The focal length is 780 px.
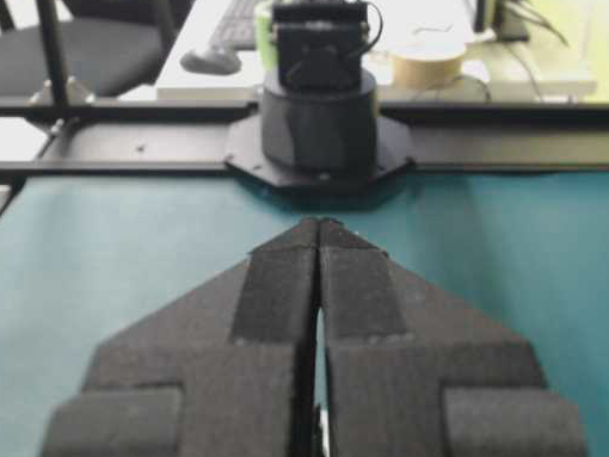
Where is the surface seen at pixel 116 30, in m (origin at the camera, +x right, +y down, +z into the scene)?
(-0.455, -0.480, 1.887)

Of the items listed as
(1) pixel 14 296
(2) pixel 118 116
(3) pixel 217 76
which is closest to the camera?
(1) pixel 14 296

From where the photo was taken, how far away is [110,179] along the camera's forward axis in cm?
68.9

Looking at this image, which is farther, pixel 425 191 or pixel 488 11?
pixel 488 11

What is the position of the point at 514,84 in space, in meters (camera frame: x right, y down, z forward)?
(0.256, -0.177, 0.941)

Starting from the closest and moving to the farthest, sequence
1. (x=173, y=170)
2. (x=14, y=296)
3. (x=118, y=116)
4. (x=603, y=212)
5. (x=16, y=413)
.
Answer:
(x=16, y=413), (x=14, y=296), (x=603, y=212), (x=173, y=170), (x=118, y=116)

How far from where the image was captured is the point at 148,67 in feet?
5.789

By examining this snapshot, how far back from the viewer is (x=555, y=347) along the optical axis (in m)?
0.481

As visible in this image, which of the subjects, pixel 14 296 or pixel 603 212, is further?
pixel 603 212

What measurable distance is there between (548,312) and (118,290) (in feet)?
0.971

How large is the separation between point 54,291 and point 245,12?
0.728 m

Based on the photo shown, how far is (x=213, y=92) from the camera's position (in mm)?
936

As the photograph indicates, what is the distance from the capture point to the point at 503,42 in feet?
3.494

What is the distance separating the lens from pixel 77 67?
168.1 centimetres

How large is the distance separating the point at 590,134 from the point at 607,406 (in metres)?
0.380

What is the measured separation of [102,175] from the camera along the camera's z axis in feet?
2.281

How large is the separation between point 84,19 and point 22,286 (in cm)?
156.2

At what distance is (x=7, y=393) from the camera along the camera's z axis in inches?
18.41

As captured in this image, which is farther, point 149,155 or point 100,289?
point 149,155

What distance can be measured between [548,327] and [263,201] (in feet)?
0.862

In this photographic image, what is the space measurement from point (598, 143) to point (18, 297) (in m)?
0.529

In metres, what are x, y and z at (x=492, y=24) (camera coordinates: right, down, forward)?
(0.271, -0.295, 1.113)

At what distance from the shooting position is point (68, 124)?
0.805 meters
